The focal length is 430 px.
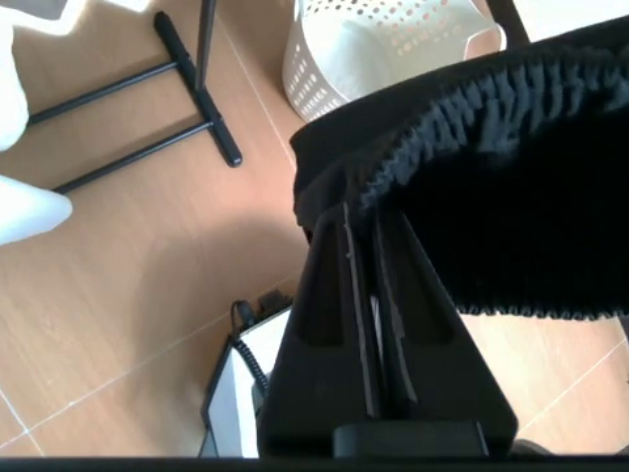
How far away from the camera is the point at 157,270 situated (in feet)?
3.586

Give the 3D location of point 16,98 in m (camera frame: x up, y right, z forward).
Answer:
(0.215, -0.468, 0.680)

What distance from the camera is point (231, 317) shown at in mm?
1121

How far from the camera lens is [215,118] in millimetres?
1096

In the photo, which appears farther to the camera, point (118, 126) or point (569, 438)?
point (569, 438)

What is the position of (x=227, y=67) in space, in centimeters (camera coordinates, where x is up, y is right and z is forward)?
(45.0, -23.2, 114.5)

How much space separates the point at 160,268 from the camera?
1.095 meters

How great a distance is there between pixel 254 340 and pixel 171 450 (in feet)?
1.314

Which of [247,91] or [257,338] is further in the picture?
[247,91]

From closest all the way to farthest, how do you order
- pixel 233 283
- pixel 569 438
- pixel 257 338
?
pixel 257 338
pixel 233 283
pixel 569 438

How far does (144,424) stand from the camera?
1.054m

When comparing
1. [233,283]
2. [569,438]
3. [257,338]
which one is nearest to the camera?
[257,338]

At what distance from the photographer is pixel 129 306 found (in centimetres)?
107.0

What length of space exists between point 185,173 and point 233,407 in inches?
23.23

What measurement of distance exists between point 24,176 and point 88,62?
31.1 cm

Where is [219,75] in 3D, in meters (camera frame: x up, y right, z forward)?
(0.426, -0.252, 1.137)

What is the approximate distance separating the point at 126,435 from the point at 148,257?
1.423 ft

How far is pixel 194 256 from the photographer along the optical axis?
1118mm

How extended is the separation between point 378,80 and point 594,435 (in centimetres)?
139.7

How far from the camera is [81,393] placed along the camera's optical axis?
102.7 centimetres

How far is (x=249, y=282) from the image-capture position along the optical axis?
1150mm

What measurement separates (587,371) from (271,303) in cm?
113.8
